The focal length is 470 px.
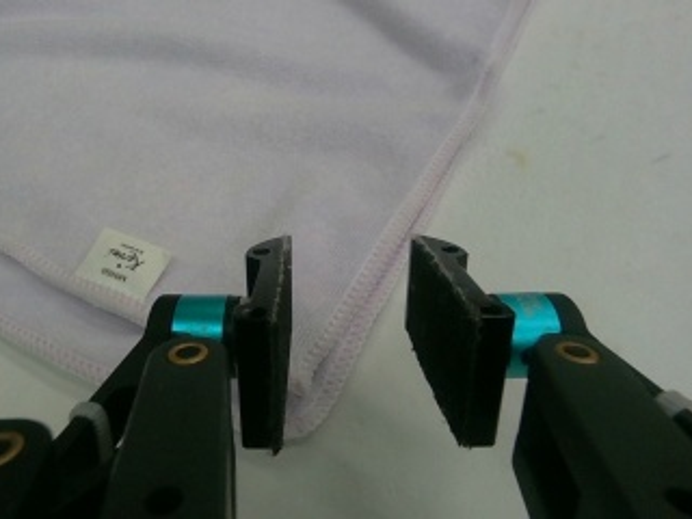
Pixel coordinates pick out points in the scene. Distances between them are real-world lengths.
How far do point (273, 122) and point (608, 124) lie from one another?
0.140m

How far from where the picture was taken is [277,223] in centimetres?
17.0

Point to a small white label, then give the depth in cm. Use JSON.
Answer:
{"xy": [122, 262], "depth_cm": 15.8}

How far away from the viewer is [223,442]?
2.03 inches

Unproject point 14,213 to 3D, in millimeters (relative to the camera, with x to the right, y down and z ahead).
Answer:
(-129, -18, 171)

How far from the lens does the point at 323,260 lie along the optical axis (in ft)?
0.525

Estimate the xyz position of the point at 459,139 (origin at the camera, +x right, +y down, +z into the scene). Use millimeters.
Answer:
(46, -49, 198)

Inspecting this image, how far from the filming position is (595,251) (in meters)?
0.165

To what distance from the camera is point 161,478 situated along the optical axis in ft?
0.151

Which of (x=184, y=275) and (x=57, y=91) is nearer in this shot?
(x=184, y=275)

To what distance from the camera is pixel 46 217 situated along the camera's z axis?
0.169 meters

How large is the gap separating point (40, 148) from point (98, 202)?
0.161 feet

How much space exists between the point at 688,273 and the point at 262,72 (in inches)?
7.47

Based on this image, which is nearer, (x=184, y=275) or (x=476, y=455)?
(x=476, y=455)

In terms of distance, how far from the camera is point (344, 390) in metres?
0.134

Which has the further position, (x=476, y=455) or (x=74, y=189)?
(x=74, y=189)

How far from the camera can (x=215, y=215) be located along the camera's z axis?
17.1 centimetres

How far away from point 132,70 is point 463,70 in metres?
0.163
